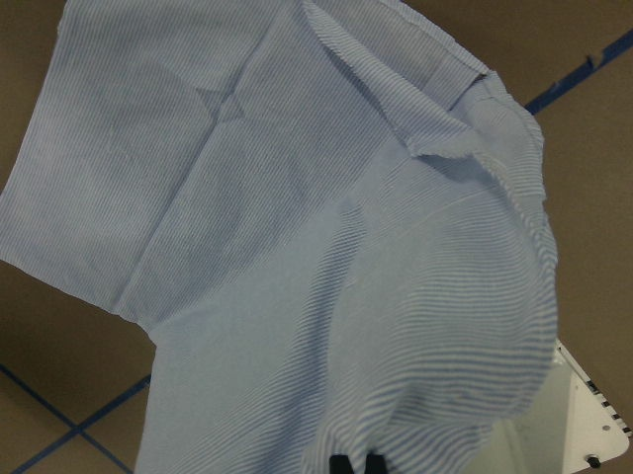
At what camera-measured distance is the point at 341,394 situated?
6.23 inches

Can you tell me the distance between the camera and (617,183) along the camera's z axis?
1.143 ft

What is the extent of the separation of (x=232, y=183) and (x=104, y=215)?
0.416 feet

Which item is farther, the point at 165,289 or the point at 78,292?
the point at 78,292

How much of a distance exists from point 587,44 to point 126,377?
0.539 m

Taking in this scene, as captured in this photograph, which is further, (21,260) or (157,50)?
(21,260)

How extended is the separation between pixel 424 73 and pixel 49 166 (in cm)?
32.0

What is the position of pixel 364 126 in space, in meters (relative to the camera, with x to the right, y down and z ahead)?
(0.034, -0.079, 0.331)

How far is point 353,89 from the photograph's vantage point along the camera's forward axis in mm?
325

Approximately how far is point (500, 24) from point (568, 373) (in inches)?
11.76

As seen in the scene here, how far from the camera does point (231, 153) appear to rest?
1.174ft

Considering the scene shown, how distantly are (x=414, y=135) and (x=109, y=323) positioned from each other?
37.2 cm

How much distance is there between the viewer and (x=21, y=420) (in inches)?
22.67

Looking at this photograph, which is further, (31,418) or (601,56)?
(31,418)

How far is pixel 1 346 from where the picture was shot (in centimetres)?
52.4

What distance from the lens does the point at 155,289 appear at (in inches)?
16.54

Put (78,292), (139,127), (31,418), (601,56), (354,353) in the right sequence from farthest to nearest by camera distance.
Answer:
(31,418) > (78,292) > (139,127) > (601,56) > (354,353)

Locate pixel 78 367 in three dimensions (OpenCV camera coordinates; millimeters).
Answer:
(-273, 152, 522)

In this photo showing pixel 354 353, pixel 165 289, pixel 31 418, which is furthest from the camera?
pixel 31 418

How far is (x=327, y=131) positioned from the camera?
338mm

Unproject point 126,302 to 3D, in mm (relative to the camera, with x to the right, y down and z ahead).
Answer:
(-184, 65, 439)

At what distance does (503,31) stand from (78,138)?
339mm

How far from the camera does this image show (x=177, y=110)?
35.2 cm
